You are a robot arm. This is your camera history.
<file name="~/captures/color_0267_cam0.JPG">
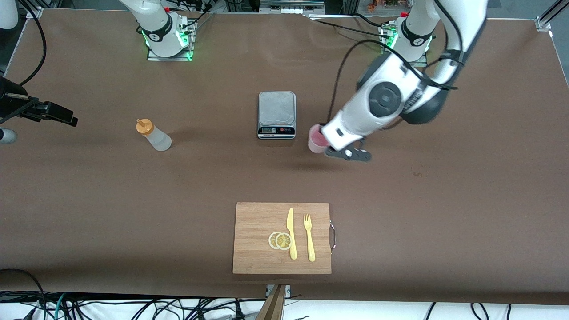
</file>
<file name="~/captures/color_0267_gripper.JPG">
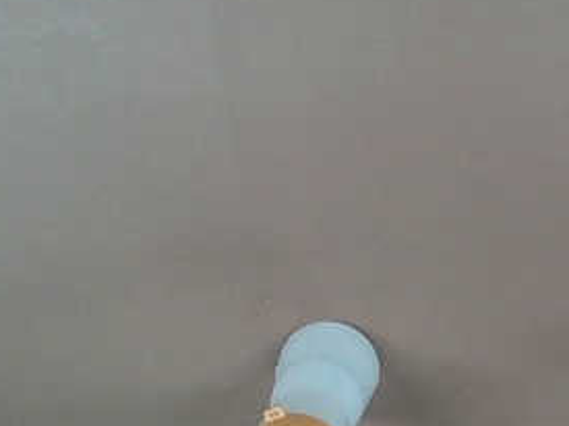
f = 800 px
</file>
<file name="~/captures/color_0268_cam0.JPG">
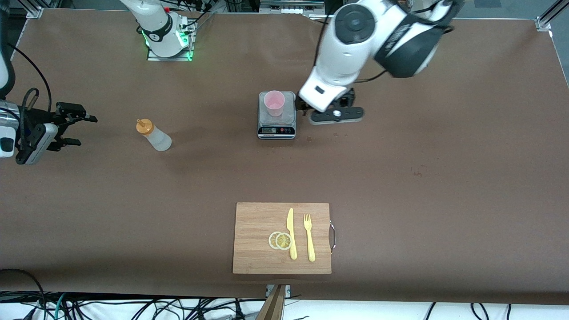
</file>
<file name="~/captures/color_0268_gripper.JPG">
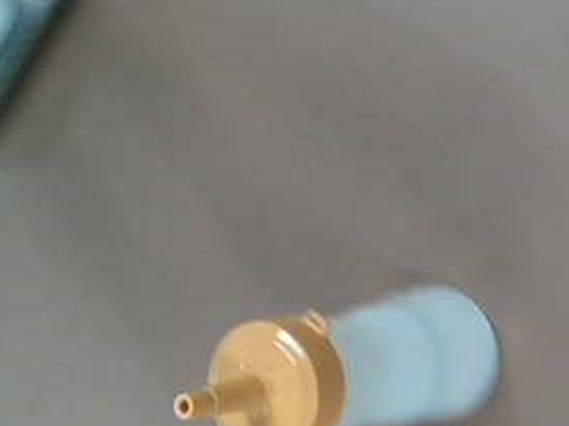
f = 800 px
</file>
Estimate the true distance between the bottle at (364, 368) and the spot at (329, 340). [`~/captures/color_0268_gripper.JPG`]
Taking depth into account, the bottle at (364, 368) and the spot at (329, 340) are 21 millimeters apart.
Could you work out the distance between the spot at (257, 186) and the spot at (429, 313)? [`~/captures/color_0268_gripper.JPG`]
As the crow flies, the spot at (257, 186) to the spot at (429, 313) is 168 millimeters.
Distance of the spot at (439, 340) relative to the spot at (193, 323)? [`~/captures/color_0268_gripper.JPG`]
As the crow flies, the spot at (193, 323) to the spot at (439, 340) is 214 millimeters.
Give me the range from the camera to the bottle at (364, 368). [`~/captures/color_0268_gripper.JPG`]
The depth of the bottle at (364, 368) is 315 millimeters.
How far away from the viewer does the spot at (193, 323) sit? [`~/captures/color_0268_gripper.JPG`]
Along the camera's viewing axis, the spot at (193, 323) is 537 millimeters out.
